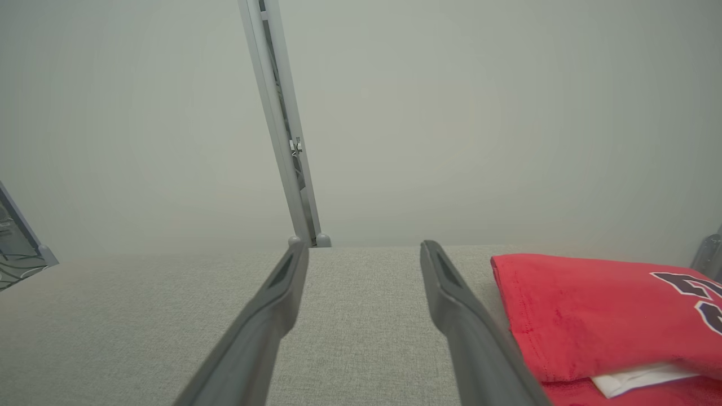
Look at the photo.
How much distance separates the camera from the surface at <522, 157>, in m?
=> 0.599m
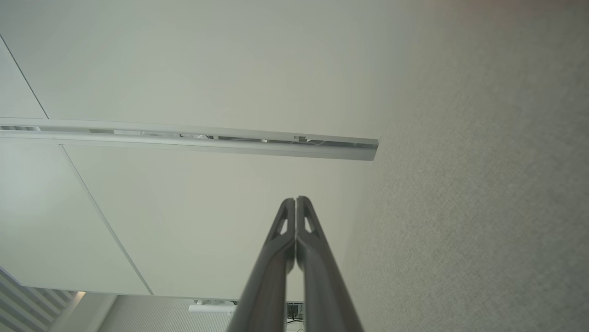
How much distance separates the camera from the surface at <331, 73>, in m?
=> 0.586m
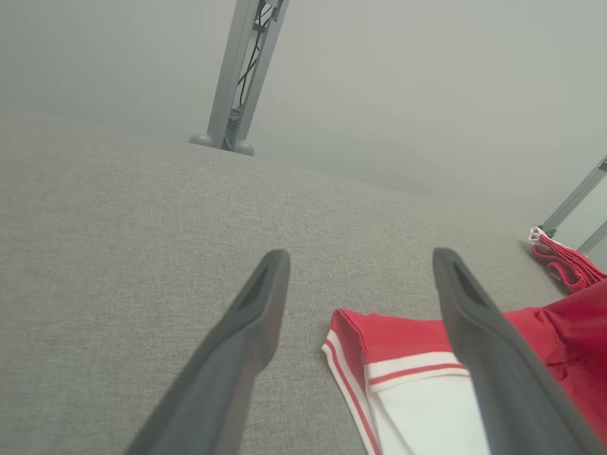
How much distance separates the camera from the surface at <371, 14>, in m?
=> 0.622m
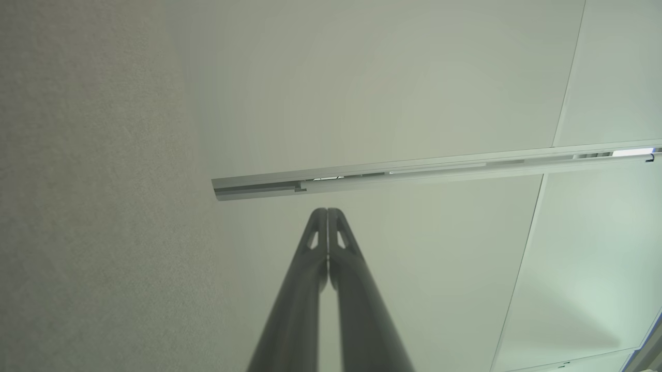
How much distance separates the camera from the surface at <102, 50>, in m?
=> 0.198m
